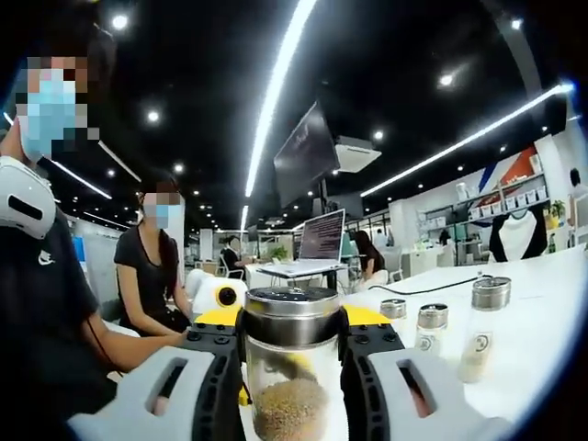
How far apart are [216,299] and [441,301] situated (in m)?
0.552

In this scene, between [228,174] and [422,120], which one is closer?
[422,120]

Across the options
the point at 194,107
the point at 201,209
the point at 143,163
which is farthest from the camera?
the point at 201,209

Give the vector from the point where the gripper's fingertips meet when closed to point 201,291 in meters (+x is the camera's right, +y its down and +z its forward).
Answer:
(-0.112, 0.023, 0.060)

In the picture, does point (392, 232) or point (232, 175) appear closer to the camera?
point (232, 175)

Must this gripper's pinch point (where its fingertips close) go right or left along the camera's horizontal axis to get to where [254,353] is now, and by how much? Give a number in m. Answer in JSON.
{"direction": "left", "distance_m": 0.031}

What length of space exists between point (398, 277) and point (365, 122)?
94.99 inches

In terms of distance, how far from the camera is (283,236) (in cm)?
591.4

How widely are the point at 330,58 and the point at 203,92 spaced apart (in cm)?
161.6

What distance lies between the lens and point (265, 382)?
78mm

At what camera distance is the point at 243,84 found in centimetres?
190.2

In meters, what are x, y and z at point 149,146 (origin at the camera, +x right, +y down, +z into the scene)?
(-2.679, -1.386, 2.706)

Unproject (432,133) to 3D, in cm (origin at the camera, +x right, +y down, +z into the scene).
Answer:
(266.1, -165.7, 271.2)

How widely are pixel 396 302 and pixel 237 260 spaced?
3502 millimetres

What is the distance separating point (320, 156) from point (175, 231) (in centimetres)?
482.8

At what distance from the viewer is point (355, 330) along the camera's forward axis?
7.6 centimetres

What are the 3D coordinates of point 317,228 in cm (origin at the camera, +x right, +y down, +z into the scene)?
(12.5, 3.9, 96.8)

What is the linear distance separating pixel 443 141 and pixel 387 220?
301.3 centimetres

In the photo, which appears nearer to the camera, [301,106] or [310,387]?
[310,387]

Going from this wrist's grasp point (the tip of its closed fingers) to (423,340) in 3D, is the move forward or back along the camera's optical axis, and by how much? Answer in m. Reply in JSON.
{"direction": "forward", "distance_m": 0.043}

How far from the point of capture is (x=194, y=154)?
3301 mm

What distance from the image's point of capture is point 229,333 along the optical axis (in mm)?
71

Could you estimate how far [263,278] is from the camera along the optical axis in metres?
2.017

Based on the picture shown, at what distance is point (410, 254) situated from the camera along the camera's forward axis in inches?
115.31

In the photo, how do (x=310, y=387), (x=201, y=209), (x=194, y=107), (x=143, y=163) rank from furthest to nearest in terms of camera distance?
(x=201, y=209) → (x=143, y=163) → (x=194, y=107) → (x=310, y=387)

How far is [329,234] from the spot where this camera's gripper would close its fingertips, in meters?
0.750

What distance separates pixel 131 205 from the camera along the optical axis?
14.587 ft
